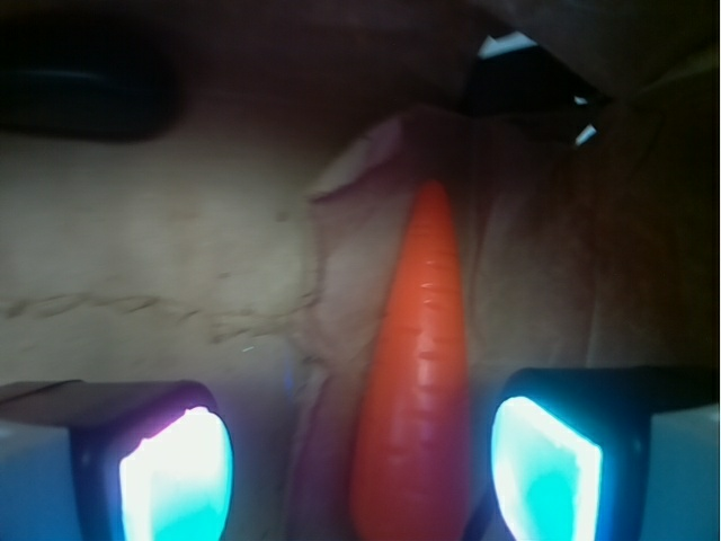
> please estimate depth for point (484, 94)
Measure in centimetres.
Approximately 10.8 cm.
> What is the distance between the camera and the carrot at (419, 373) (centimetres)?
Approximately 9.1 cm.
> Checking: how far is point (504, 196) from the carrot at (419, 373) (centimetres)?
Approximately 5.8 cm.
> Now find how far point (445, 122) is from point (23, 92). Measure in centimetres.
Approximately 11.5 cm.
> What is the distance between the camera and point (445, 122) (centimetres)?
Approximately 11.1 cm.
> Measure how far point (484, 94) and point (215, 102) are from each other. Measure in centimetres.
Approximately 7.9 cm.
